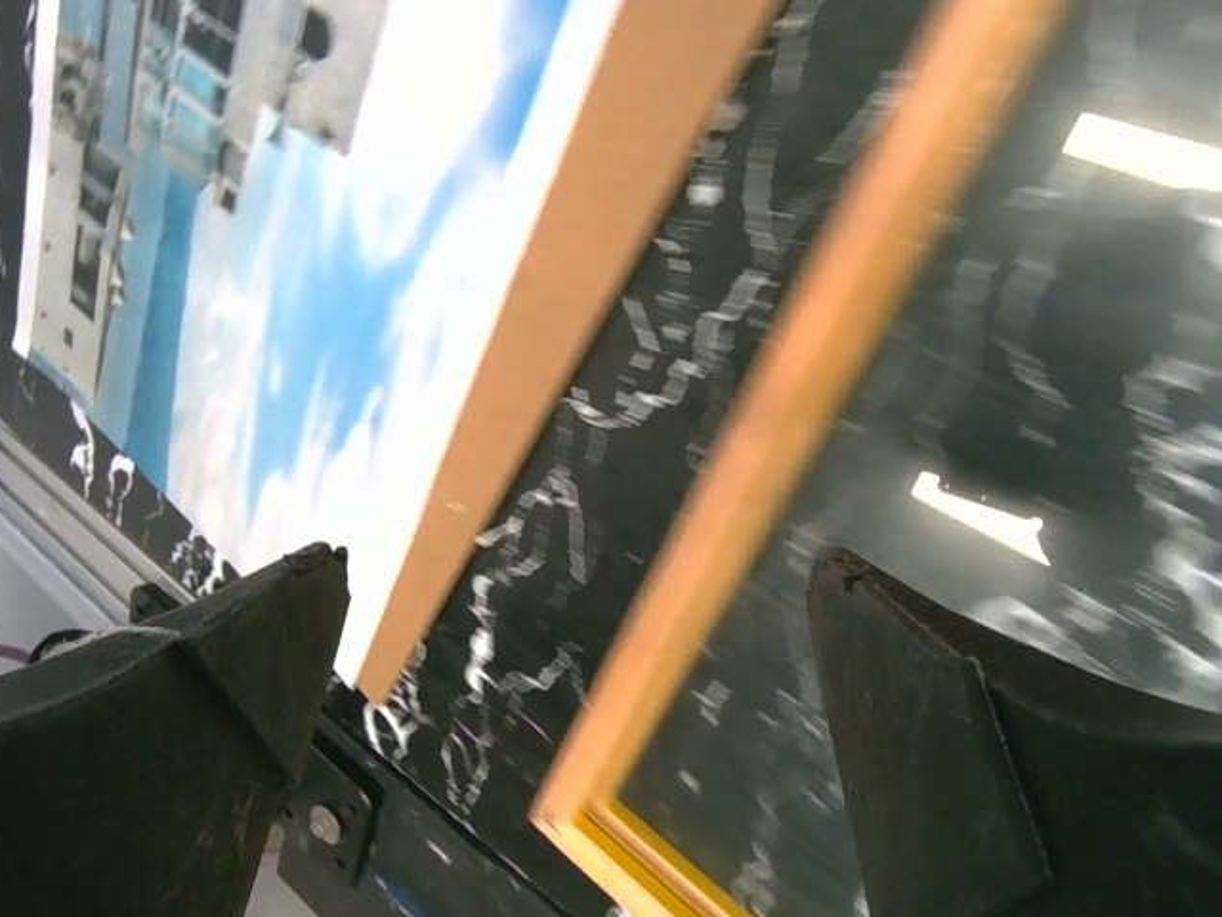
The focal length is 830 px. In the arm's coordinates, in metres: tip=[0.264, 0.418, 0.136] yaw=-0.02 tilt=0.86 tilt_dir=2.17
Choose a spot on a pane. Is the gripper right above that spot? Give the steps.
Pane: pixel (1121, 459)
Spot straight below the gripper: (796, 461)
Gap right in the picture ~ 0.081 m
Gap up in the picture ~ 0.008 m
Picture right, in the arm's axes = (cos(yaw), sin(yaw)) = (cos(-0.02), sin(-0.02)) = (1.000, -0.020)
Picture up, in the arm's axes = (-sin(yaw), cos(yaw)) = (0.020, 1.000)
Move = gap right * picture right + gap up * picture up = 0.081 * (1.000, -0.020) + 0.008 * (0.020, 1.000) = (0.081, 0.006) m
Target = tip + move = (0.264, 0.418) + (0.081, 0.006) = (0.345, 0.424) m
Distance to move = sqrt(0.081**2 + 0.006**2) = 0.081 m
Lined up (within 0.02 m)? 0.081 >= 0.02, so no
